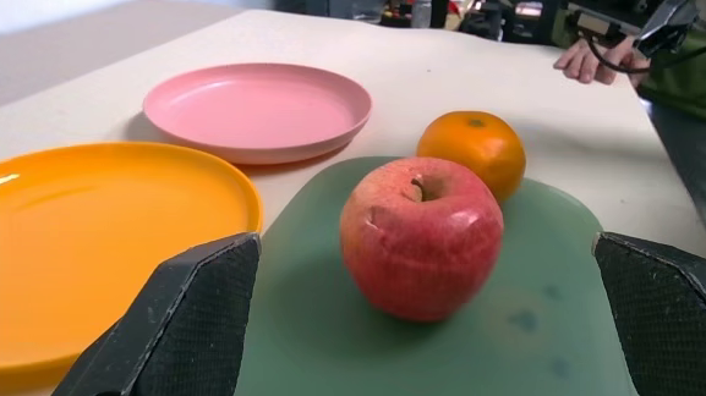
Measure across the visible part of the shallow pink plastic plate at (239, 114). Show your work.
Actual size ≈ 18.4 cm
Endpoints: (146, 114), (368, 114)
Size in pixels = 368 - 146 = 222 px
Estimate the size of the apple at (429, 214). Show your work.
Actual size ≈ 7.9 cm
Endpoints: (382, 310), (455, 163)
Size in pixels = √((455 - 382)² + (310 - 163)²) = 164 px
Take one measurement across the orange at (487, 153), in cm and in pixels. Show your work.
Actual size ≈ 6.9 cm
Endpoints: (433, 122), (523, 173)
Size in pixels = √((523 - 433)² + (173 - 122)²) = 103 px
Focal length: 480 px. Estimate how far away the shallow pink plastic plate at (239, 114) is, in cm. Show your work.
Distance from the camera = focal length · actual size / size in pixels = 480 · 18.4 / 222 = 39.8 cm
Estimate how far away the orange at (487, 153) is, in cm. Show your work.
Distance from the camera = focal length · actual size / size in pixels = 480 · 6.9 / 103 = 32.2 cm
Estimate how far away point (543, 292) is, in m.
0.261
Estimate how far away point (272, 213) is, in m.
0.314
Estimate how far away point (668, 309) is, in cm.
7.6
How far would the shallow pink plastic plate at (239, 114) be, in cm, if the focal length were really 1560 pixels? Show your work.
Distance from the camera = focal length · actual size / size in pixels = 1560 · 18.4 / 222 = 129.3 cm
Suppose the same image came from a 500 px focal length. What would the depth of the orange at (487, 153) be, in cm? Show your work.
Distance from the camera = focal length · actual size / size in pixels = 500 · 6.9 / 103 = 33.5 cm
